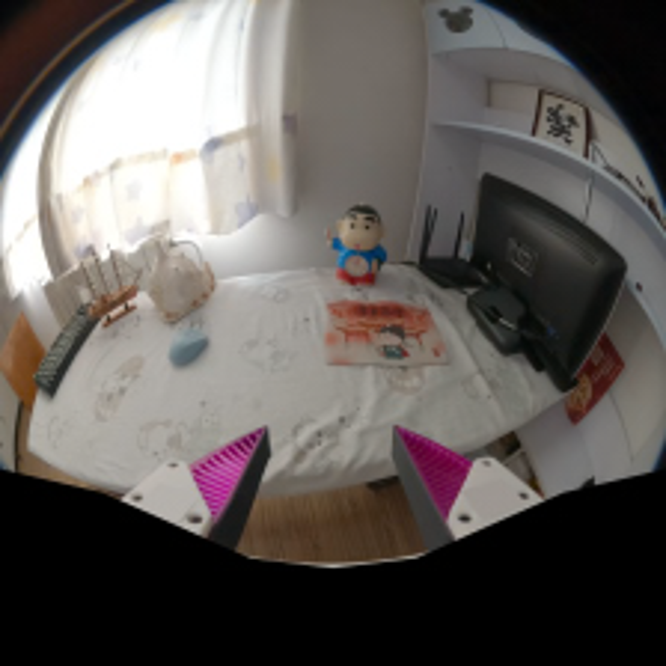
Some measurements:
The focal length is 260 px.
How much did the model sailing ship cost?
I can't tell the model ship's price from a photo.
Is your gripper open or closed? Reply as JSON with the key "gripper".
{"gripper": "open"}
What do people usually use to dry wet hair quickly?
A hair dryer
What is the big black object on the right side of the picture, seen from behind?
A monitor
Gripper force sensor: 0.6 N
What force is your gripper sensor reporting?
The gripper force sensor reports 0.6 N.
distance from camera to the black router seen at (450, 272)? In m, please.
Estimated at 0.756 meters.
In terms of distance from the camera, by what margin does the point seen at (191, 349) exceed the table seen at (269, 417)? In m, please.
Looks like 0.071 meters.
